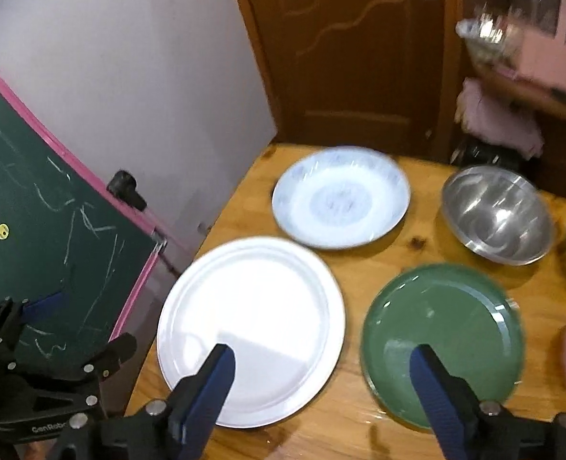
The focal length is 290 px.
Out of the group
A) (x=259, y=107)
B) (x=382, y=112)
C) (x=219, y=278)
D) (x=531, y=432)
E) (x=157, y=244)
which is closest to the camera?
(x=531, y=432)

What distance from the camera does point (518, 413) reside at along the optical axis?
0.17m

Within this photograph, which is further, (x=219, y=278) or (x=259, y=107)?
(x=259, y=107)

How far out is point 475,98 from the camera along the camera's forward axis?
78.9 centimetres

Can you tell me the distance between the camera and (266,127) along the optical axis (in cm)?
152.8

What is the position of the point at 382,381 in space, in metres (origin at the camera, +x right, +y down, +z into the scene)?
(0.092, 0.143, 0.236)

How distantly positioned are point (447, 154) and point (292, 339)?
4.367 feet

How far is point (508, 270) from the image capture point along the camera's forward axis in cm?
27.2

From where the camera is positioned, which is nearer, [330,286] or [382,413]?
[382,413]

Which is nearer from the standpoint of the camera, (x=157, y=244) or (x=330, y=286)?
(x=330, y=286)

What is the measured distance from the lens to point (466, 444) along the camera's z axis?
51mm

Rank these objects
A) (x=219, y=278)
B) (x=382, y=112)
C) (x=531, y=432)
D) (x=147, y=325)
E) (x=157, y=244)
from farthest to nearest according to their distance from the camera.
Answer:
1. (x=382, y=112)
2. (x=147, y=325)
3. (x=157, y=244)
4. (x=219, y=278)
5. (x=531, y=432)

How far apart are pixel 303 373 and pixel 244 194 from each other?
29.1cm

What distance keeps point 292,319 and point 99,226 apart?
470mm

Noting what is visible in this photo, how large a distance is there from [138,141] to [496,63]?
1.08 meters

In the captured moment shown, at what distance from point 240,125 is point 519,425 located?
142.4 cm

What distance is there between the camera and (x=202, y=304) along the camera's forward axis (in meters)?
0.35

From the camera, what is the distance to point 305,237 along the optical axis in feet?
1.16

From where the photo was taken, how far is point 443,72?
96.0 cm

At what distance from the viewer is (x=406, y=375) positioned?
0.24m

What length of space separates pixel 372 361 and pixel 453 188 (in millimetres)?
229

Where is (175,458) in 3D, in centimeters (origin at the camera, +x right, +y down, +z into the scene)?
(-3.3, 6.1, 5.9)

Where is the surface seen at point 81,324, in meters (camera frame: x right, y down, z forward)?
(-0.427, 0.173, 0.479)
